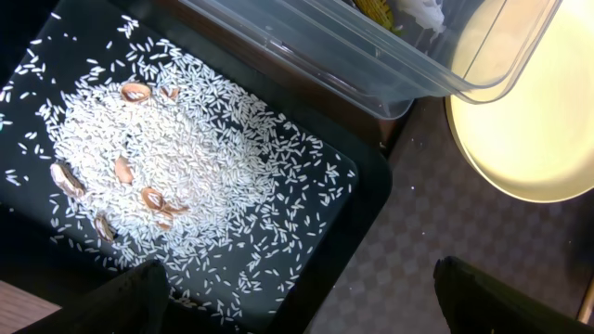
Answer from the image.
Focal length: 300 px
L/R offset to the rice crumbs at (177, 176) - Left 9 cm
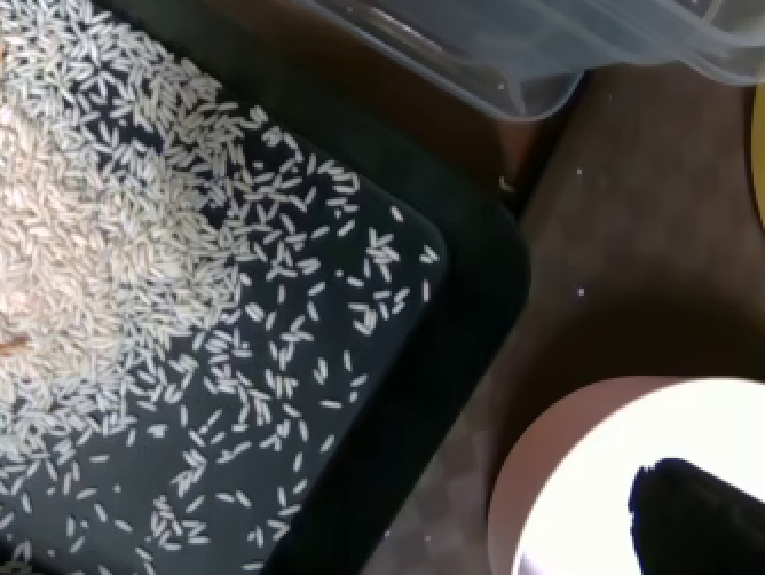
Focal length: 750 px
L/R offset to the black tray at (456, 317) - Right 5 cm
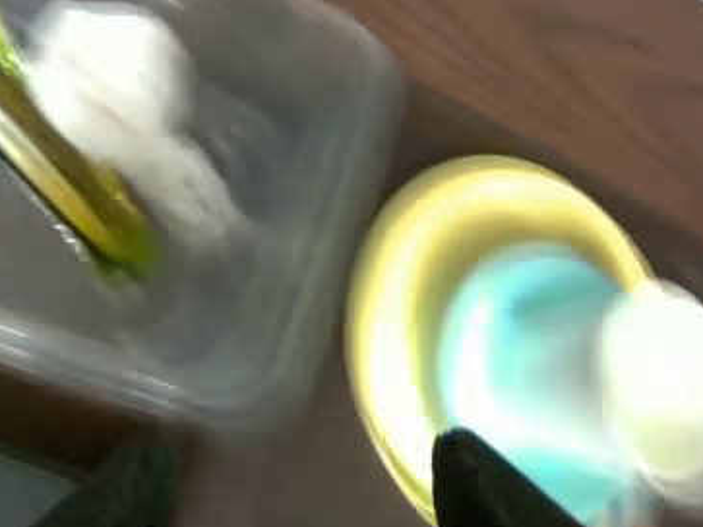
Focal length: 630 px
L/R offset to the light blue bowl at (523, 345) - Right 11 cm
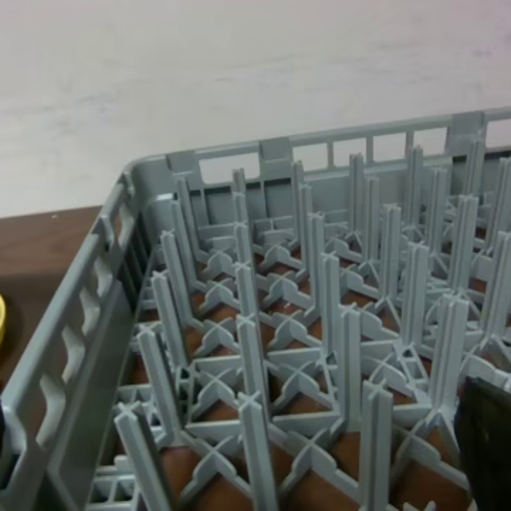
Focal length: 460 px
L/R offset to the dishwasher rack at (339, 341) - Right 6 cm
